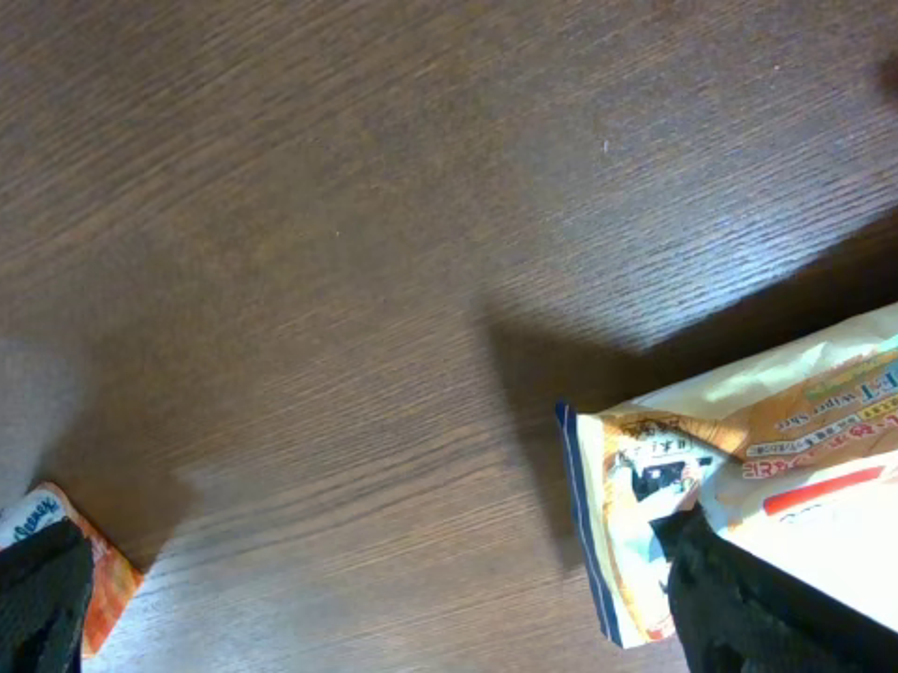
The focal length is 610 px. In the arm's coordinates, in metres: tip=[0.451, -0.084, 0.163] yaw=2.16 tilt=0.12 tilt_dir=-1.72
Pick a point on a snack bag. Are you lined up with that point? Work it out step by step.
Snack bag: at (818, 440)
Going straight down, the gripper lands at: (415, 280)
Offset right in the image ≈ 0.146 m
Offset up in the image ≈ -0.043 m
Image right, in the arm's axes = (cos(yaw), sin(yaw)) = (cos(2.16), sin(2.16)) = (-0.556, 0.831)
Image up, in the arm's axes = (-sin(yaw), cos(yaw)) = (-0.831, -0.556)
Move = offset right × image right + offset up × image up = 0.146 × (-0.556, 0.831) + (-0.043) × (-0.831, -0.556) = (-0.045, 0.145) m
Target = tip + move = (0.451, -0.084) + (-0.045, 0.145) = (0.406, 0.061) m
Length of the move = √((-0.045)² + 0.145²) = 0.152 m
Lined up (within 0.02 m)? 0.152 ≥ 0.02, so no
